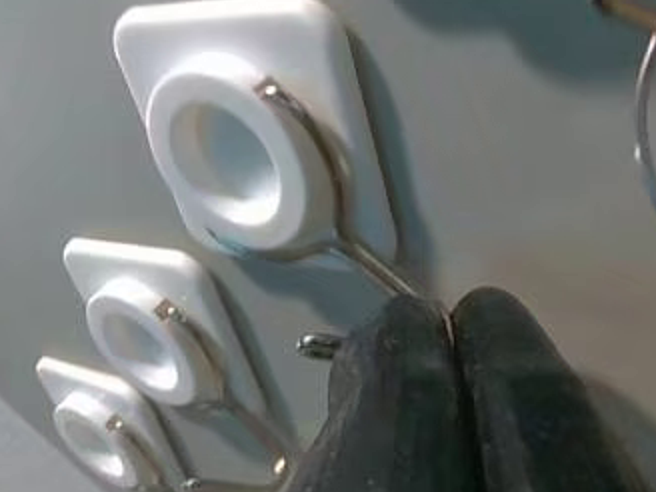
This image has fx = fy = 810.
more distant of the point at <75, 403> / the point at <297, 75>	The point at <75, 403>.
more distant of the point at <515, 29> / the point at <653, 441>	The point at <653, 441>.
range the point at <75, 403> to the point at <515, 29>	0.16 m.
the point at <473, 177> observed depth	0.10 m.
